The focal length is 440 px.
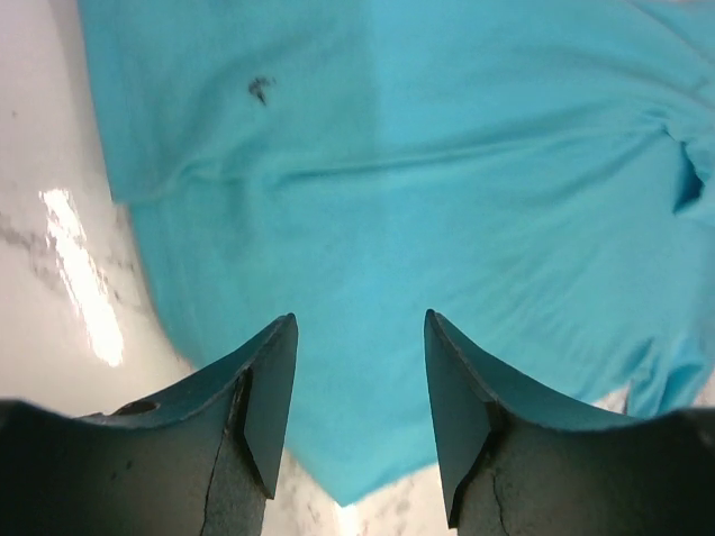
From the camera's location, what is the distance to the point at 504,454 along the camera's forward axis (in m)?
0.066

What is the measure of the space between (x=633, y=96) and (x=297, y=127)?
0.236 metres

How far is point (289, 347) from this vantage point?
134mm

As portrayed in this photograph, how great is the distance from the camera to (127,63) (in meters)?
0.175

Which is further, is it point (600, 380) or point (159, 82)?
point (600, 380)

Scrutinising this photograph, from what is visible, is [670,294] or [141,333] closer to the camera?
[141,333]

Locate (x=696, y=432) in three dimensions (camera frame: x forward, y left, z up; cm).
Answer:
(3.2, -2.5, -1.2)

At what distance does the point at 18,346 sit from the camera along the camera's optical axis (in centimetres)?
19.1

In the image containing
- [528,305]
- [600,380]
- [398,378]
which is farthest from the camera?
[600,380]

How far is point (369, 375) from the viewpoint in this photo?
0.277 meters

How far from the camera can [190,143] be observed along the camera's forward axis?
192 millimetres

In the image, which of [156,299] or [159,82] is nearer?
[159,82]

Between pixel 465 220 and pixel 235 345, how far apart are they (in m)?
0.153

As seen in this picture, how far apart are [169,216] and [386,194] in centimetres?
11.1

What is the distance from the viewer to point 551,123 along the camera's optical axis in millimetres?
273

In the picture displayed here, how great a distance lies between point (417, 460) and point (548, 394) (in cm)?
26.6

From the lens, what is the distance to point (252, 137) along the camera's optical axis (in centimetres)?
20.3

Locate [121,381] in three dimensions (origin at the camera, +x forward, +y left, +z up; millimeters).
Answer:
(214, 115, -55)

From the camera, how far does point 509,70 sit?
0.249 m

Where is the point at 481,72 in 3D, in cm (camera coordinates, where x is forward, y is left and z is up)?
(24.2, -6.9, 10.8)

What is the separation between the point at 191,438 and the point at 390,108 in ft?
0.662

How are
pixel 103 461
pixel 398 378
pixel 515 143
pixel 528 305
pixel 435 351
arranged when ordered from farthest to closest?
pixel 528 305, pixel 398 378, pixel 515 143, pixel 435 351, pixel 103 461

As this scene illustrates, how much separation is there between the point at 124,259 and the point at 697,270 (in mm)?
468
